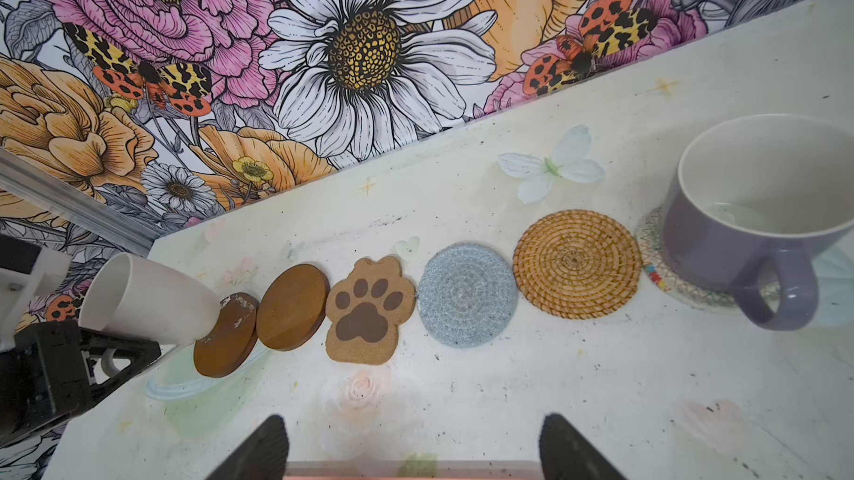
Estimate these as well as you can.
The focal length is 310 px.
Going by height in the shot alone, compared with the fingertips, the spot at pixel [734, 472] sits lower.
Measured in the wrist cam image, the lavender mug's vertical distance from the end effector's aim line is 20 mm up.
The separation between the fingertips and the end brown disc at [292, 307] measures 344 mm.
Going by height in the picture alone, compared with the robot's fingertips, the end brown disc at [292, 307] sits higher.
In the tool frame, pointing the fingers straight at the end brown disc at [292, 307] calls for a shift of 150 mm left and 153 mm down.
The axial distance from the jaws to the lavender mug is 163 mm.
